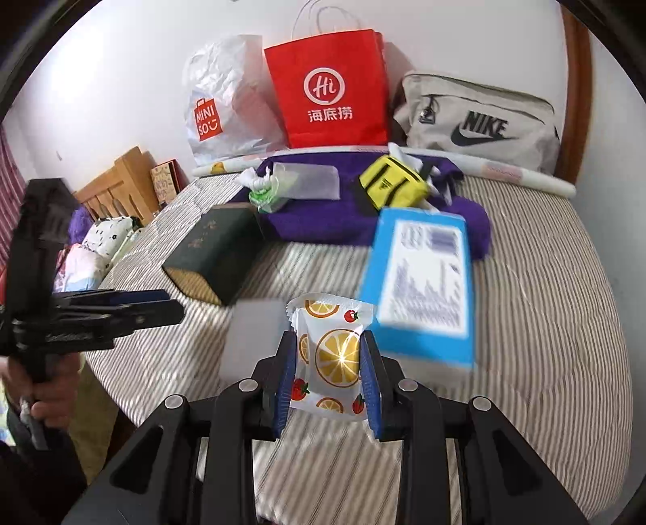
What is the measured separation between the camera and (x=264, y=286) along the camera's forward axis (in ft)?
0.924

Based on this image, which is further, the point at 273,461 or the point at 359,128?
the point at 359,128

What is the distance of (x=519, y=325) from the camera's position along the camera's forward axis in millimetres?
196

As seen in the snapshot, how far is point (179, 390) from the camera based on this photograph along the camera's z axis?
0.207m

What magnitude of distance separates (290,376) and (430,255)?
15.4cm

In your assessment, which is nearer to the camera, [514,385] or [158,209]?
[514,385]

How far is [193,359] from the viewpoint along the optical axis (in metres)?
0.230

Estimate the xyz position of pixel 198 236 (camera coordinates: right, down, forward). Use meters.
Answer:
(-0.155, -0.046, 0.266)

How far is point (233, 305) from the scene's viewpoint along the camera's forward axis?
0.270 metres

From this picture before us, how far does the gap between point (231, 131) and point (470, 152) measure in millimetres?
495

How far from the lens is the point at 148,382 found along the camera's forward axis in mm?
215

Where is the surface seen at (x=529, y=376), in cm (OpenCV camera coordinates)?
(18.7, 9.5, 16.0)

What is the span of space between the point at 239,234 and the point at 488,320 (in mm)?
286

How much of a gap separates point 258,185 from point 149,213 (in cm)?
83.4

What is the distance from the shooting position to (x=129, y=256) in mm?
399

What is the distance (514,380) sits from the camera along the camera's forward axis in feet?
0.535

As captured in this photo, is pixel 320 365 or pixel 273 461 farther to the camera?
pixel 273 461

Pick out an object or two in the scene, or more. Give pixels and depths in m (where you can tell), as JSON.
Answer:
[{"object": "white sachet", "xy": [329, 355], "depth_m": 0.118}, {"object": "striped bed", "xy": [544, 323]}, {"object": "blurred white block", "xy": [252, 339], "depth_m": 0.203}, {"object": "purple towel", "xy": [323, 222], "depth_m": 0.285}, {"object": "dark green box", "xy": [218, 250], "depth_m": 0.247}, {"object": "yellow pouch", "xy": [393, 186], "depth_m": 0.300}]
